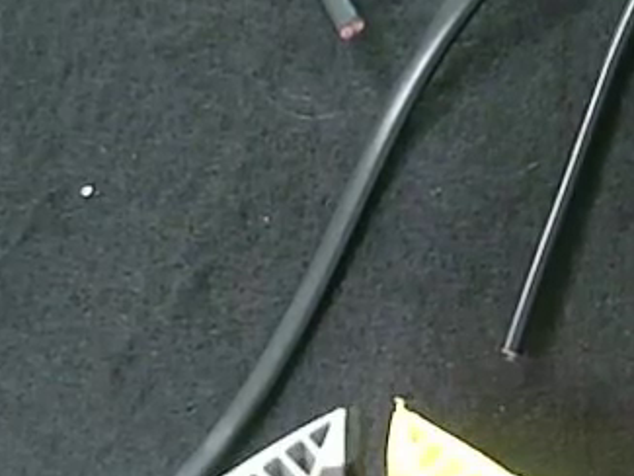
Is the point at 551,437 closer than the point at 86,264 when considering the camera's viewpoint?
Yes

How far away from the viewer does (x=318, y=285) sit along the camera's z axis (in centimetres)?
14.7

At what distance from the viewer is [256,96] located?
0.524ft

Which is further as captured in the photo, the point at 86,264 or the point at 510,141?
the point at 86,264

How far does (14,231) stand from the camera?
17.3 cm

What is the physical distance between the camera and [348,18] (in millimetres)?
144

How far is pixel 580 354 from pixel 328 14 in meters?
0.068

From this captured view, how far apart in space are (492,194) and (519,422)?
0.036m

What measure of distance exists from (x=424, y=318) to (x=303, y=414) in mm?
26

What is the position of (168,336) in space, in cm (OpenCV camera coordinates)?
(-2.6, 1.7, 15.7)

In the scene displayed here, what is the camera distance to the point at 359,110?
15.2 centimetres

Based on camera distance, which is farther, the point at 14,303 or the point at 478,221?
the point at 14,303

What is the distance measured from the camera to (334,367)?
14.5 cm

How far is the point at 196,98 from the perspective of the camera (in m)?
0.164

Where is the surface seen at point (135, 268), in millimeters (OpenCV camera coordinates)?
(-32, 6, 162)

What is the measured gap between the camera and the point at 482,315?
0.138 metres

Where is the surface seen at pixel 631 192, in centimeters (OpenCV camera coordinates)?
(4.8, -0.7, 13.4)

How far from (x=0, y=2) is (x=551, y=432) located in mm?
133

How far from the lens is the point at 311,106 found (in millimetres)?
156

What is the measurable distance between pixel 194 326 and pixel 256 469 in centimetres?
4.9

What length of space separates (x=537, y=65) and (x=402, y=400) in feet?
0.191
